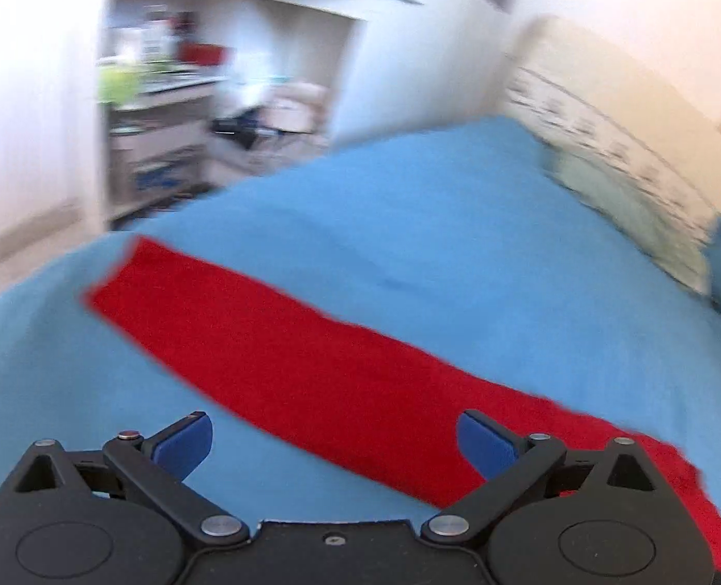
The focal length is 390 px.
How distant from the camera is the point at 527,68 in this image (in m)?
1.241

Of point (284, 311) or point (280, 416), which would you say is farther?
point (284, 311)

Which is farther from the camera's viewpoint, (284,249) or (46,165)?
(46,165)

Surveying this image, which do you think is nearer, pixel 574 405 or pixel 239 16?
pixel 574 405

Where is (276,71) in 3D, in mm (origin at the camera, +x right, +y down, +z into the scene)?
(-221, -618, 916)

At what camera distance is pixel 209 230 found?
0.362 m

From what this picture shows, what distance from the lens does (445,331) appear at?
1.214ft

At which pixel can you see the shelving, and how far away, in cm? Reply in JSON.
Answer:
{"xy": [168, 98], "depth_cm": 70.3}

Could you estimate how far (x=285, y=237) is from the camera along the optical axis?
38.7cm

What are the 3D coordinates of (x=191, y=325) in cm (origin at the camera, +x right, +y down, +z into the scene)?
(-13.2, 2.4, 27.9)

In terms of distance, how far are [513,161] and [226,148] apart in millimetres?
739

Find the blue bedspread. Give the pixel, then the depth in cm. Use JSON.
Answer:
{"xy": [433, 238], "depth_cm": 48.2}

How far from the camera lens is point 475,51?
3.566ft

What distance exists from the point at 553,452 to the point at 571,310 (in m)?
0.489

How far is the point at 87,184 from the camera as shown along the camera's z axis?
734mm

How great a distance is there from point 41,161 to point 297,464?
989 millimetres

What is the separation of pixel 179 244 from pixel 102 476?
0.299 m

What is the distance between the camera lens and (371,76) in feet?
2.555

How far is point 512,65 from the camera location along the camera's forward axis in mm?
1265

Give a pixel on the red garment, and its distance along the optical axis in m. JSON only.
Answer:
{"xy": [318, 366], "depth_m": 0.291}
